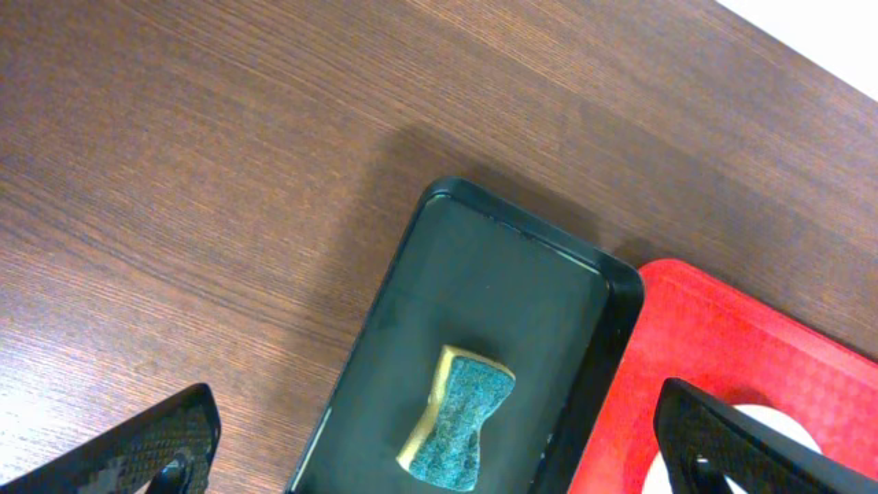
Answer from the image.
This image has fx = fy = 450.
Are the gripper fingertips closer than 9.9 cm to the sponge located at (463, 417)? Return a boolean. False
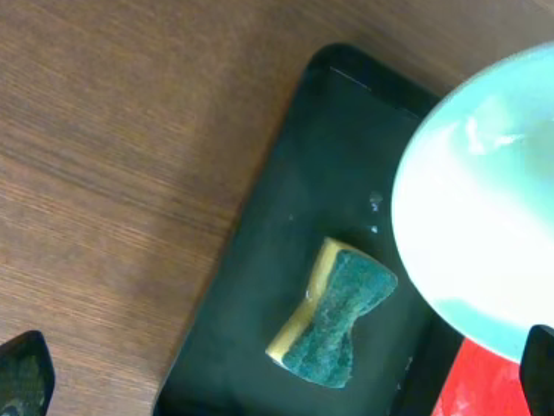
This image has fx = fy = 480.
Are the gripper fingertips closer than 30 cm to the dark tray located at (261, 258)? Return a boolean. True
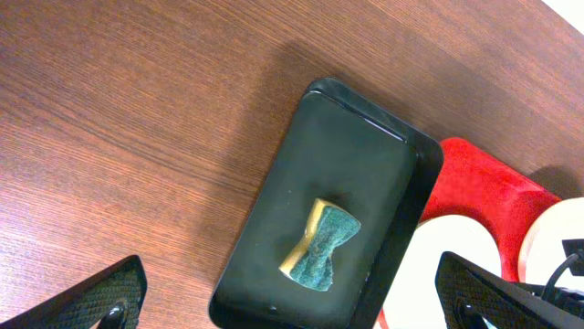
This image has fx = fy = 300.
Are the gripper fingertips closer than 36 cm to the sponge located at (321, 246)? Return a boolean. True
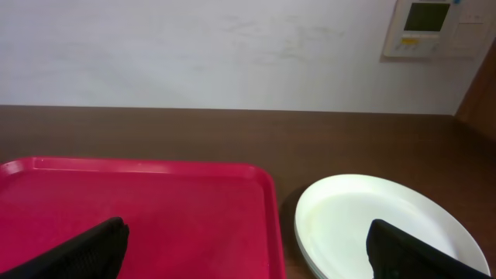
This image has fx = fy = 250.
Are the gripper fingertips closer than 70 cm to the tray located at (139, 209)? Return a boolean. True
